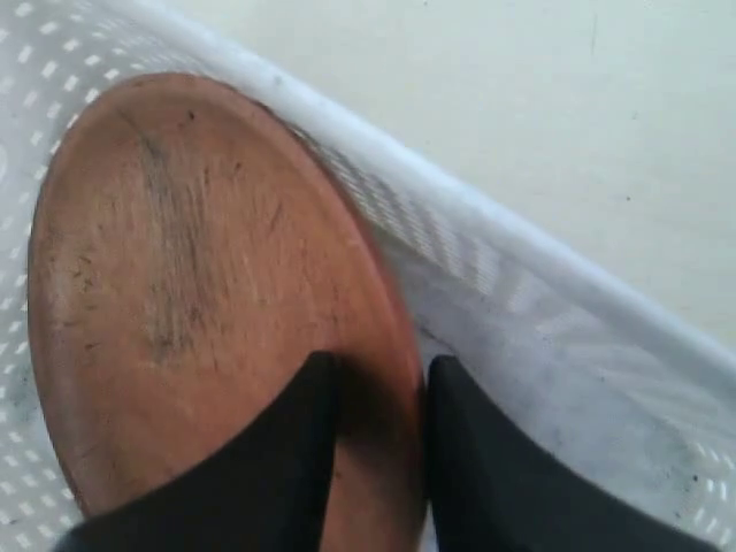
* **the round brown plate @ (x=197, y=288) camera depth:** 14.4 cm
* **the spot at pixel (x=355, y=314) camera depth:** 11.2 cm
* **the spot at pixel (x=444, y=94) camera depth:** 17.4 cm
* **the spot at pixel (x=20, y=322) camera depth:** 19.6 cm
* **the spot at pixel (x=560, y=36) camera depth:** 16.7 cm
* **the spot at pixel (x=453, y=99) camera depth:** 17.3 cm
* **direct distance the spot at pixel (x=723, y=239)–the spot at pixel (x=409, y=106):** 9.4 cm
